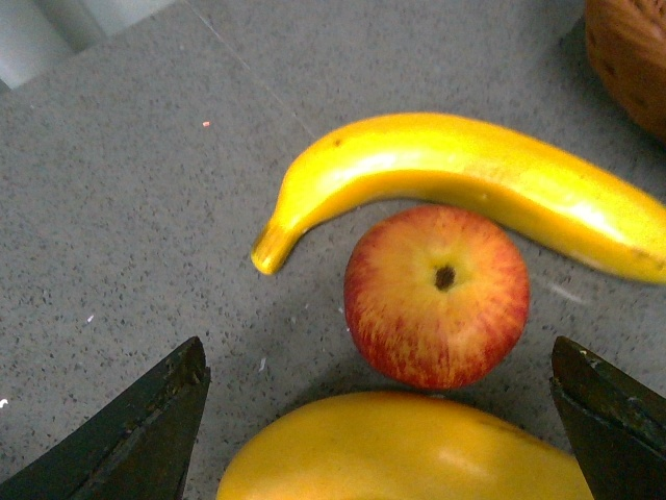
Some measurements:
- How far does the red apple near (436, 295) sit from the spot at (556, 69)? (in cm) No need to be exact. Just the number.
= 20
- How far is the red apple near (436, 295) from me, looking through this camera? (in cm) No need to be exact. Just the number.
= 14
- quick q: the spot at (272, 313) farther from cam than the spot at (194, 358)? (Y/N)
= Y
